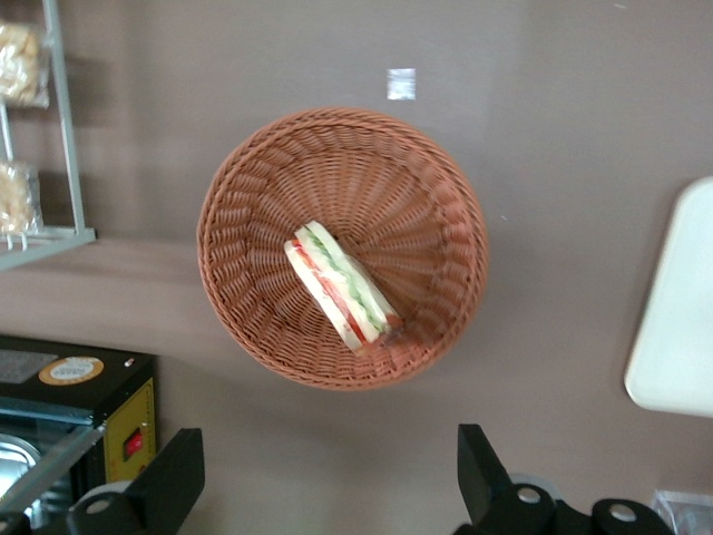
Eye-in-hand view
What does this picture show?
A wrapped sandwich lies in a round wicker basket on a grey-brown surface, with a black and yellow appliance, a rack holding packaged items, a white board-like object and black gripper parts around the edges.

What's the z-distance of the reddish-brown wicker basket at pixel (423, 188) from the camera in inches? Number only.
18

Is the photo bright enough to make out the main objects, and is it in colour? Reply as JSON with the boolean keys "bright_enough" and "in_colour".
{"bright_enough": true, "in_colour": true}

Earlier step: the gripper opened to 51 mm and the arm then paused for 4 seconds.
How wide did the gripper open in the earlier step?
The gripper opened to 51 mm.

